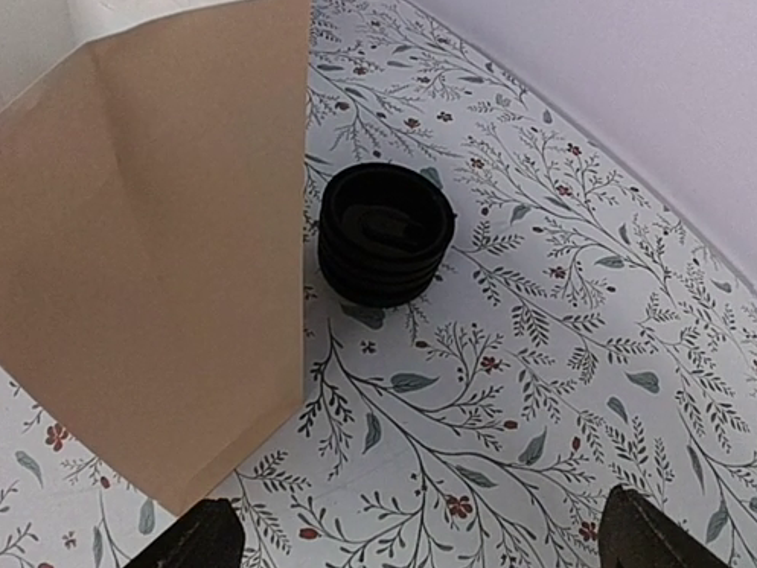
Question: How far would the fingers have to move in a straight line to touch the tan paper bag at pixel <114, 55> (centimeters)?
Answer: 11.5 centimeters

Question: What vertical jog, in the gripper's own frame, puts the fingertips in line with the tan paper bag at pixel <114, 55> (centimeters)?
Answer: 8.7 centimeters up

